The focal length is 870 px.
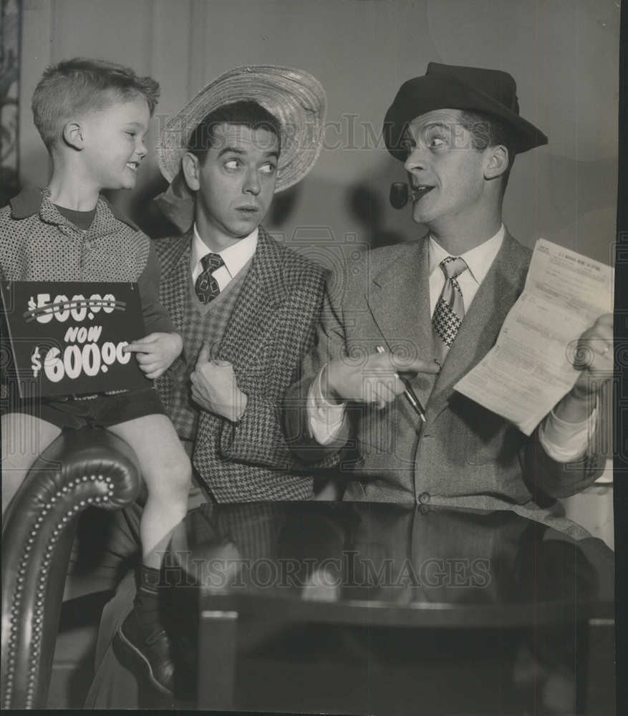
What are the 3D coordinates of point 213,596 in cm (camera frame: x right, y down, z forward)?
(-23, 55, 200)

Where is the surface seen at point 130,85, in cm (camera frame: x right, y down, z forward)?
(-44, -66, 212)

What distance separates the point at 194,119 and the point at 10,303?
2.07 feet

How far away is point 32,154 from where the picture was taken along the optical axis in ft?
7.06

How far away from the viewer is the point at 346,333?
219 cm

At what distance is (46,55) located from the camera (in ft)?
7.11

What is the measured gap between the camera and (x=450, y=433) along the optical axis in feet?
7.06

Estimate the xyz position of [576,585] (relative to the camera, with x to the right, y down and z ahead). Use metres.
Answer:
(0.61, 0.53, 2.04)

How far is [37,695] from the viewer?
1.91 metres

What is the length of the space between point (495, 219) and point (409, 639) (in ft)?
3.45

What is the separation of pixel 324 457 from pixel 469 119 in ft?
2.99

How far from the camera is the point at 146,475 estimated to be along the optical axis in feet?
6.68

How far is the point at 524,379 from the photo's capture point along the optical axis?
7.03 feet

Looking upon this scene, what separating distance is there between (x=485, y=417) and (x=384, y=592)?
494mm

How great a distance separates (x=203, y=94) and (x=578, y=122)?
3.10 feet

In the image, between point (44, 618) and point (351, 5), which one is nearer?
point (44, 618)

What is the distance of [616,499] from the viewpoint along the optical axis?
2250 mm

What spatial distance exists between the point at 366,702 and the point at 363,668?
82 millimetres

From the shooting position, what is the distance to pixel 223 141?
7.09ft
